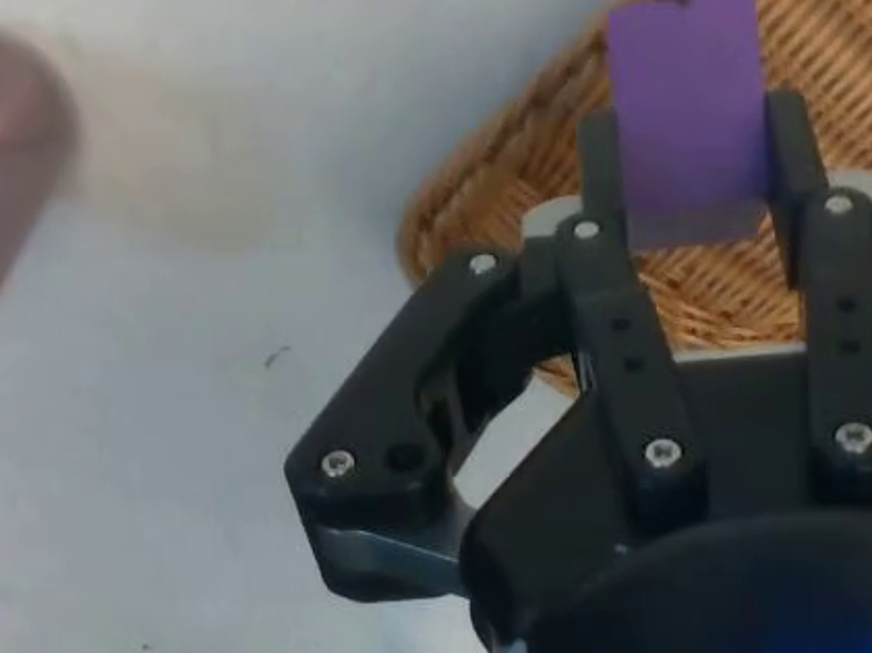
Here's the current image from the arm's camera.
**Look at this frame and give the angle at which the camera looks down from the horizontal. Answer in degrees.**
approx. 50 degrees

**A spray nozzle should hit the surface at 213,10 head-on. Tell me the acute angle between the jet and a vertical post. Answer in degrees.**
approx. 0 degrees

